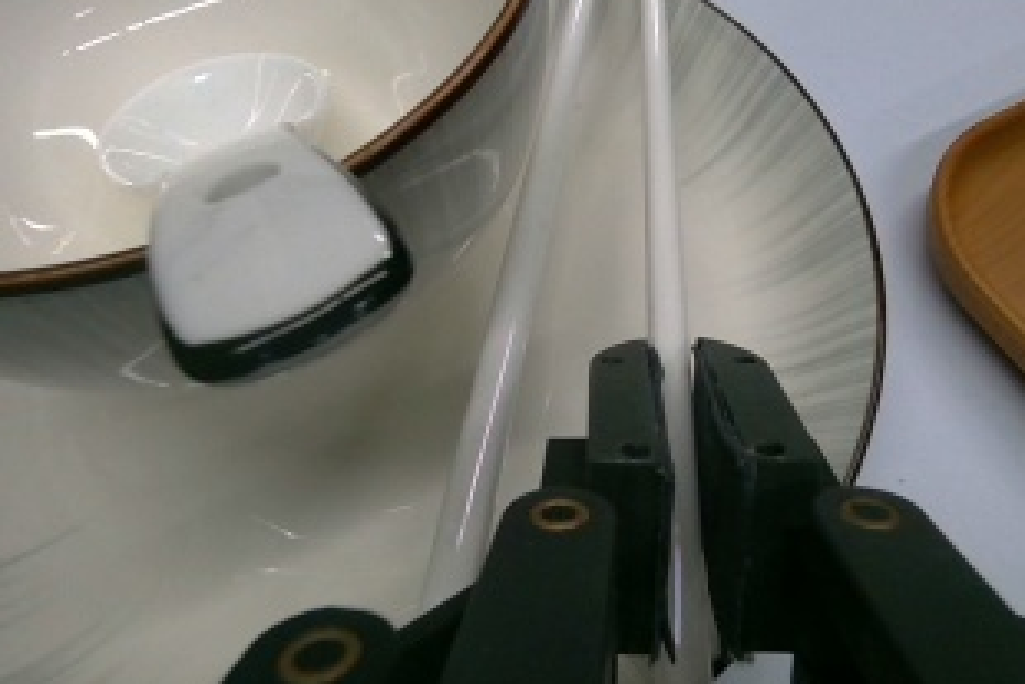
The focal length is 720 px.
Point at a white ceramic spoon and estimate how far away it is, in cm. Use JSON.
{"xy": [266, 252], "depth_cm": 5.1}
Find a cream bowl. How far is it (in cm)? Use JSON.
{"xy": [94, 64], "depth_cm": 12.8}
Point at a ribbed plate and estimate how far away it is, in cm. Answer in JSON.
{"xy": [755, 213], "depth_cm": 14.4}
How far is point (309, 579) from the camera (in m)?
0.120
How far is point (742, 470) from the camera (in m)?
0.075
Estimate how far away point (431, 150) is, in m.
0.081
